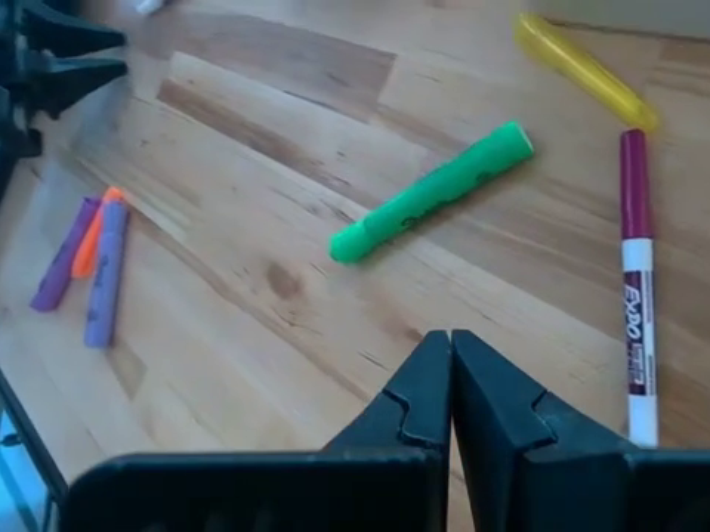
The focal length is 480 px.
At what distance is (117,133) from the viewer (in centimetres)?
45.8

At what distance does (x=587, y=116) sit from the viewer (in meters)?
0.209

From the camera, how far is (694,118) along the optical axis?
18.3 centimetres

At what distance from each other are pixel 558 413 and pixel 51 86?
0.517 meters

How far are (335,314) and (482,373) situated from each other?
0.204 metres

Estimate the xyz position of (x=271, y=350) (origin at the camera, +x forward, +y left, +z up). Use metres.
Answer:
(0.306, 0.051, -0.053)

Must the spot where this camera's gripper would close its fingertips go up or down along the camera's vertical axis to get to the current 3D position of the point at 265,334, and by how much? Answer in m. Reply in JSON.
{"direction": "down", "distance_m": 0.025}

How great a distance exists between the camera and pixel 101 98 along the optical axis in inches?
19.18

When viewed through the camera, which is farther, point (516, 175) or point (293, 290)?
point (293, 290)

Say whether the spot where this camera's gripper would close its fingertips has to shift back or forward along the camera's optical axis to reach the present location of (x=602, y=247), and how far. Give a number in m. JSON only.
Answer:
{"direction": "forward", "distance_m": 0.091}

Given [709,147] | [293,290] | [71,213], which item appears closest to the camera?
[709,147]

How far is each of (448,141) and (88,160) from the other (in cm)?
38.3

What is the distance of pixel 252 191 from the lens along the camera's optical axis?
1.112ft

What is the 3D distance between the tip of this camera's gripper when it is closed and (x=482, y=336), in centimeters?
12.5

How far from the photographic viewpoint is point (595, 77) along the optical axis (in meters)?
0.202

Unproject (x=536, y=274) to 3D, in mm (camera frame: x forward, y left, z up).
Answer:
(214, -84, -4)

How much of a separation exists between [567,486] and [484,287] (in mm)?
189

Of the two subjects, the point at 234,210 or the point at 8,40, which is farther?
the point at 8,40

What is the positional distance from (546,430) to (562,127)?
7.55 inches

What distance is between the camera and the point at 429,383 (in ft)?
0.250

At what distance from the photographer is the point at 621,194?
0.190 m

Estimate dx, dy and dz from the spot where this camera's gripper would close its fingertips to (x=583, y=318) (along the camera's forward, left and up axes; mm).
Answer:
(92, -77, -4)

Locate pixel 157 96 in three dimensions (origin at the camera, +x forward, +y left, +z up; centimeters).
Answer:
(42.8, 16.6, 14.4)

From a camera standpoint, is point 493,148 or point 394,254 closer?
point 493,148

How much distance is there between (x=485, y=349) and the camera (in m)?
0.092

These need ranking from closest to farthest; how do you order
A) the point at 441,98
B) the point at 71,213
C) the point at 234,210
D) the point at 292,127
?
1. the point at 441,98
2. the point at 292,127
3. the point at 234,210
4. the point at 71,213
